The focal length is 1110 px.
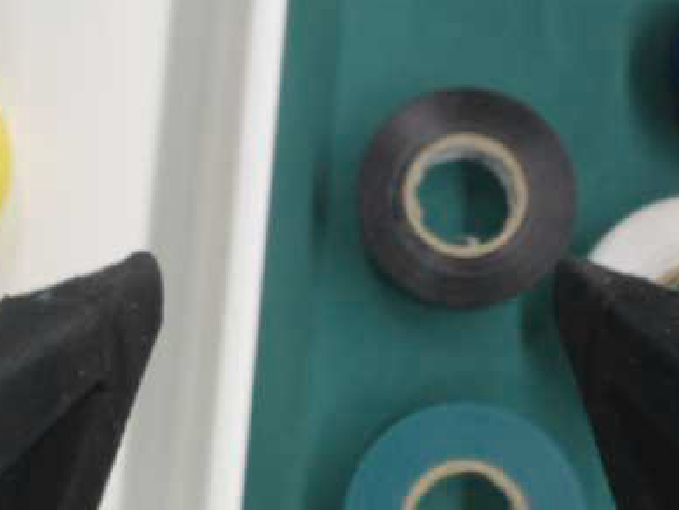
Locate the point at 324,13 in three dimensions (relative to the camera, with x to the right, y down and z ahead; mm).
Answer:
(-5, -80, 367)

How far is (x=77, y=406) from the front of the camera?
0.144m

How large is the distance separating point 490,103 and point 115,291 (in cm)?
21.7

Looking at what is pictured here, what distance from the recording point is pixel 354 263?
356 millimetres

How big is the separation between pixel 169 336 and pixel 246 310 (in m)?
0.049

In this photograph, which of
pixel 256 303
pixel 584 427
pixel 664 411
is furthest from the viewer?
pixel 584 427

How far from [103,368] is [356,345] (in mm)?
212

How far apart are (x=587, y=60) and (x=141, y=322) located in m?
0.243

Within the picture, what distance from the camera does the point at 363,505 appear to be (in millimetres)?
328

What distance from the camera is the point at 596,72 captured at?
0.362 meters

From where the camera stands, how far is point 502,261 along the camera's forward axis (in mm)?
336

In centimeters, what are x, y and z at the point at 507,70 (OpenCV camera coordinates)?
(5.5, -6.0, 36.3)

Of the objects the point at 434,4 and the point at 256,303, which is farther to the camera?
the point at 434,4

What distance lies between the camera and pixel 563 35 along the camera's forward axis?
0.364 meters

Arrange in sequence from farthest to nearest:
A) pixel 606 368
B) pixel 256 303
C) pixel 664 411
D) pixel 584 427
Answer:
1. pixel 584 427
2. pixel 256 303
3. pixel 606 368
4. pixel 664 411

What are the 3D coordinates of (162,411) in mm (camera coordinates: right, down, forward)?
(-54, 49, 347)

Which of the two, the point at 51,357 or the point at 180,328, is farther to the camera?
the point at 180,328

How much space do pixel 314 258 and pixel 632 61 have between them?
4.80 inches

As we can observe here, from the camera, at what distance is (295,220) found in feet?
1.174

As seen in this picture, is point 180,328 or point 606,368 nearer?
point 606,368

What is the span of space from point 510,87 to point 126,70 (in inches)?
4.93

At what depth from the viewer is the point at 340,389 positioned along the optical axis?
1.150 ft

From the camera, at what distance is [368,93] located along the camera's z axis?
1.190ft
